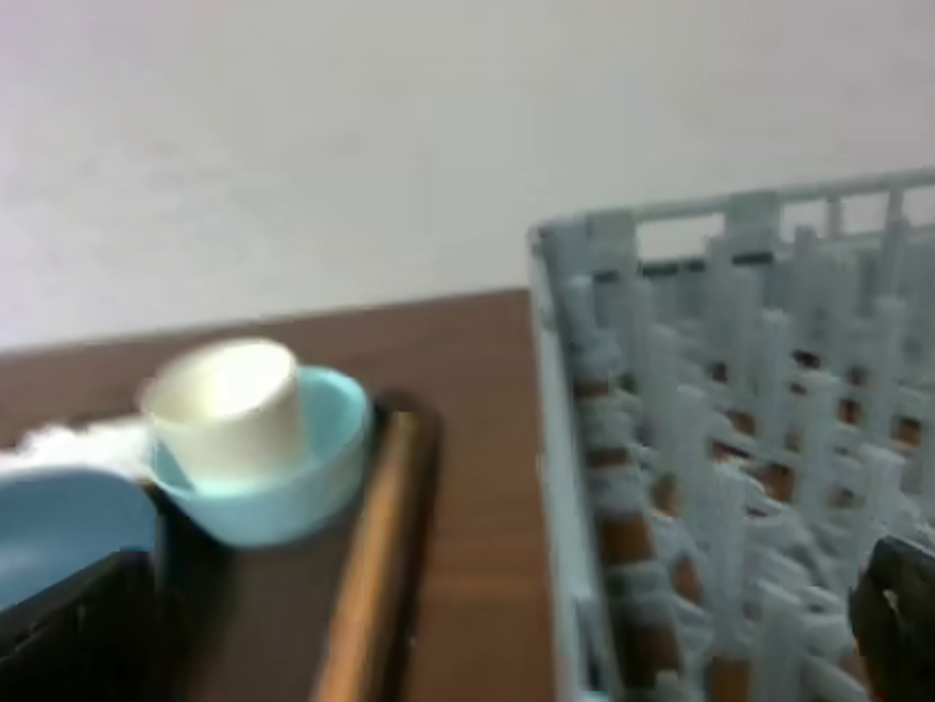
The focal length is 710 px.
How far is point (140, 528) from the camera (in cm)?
34.0
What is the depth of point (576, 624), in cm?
18.5
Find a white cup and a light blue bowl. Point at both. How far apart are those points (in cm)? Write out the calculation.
White cup: at (238, 373), depth ~ 37.6 cm
Light blue bowl: at (264, 515), depth ~ 35.2 cm
Offset in the image plane ~ 7.3 cm
Depth offset = 37.6 - 35.2 = 2.4 cm
Total distance = sqrt(offset in the image plane**2 + depth offset**2) = sqrt(7.3**2 + 2.4**2) = 7.7 cm
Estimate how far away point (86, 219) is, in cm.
60.6
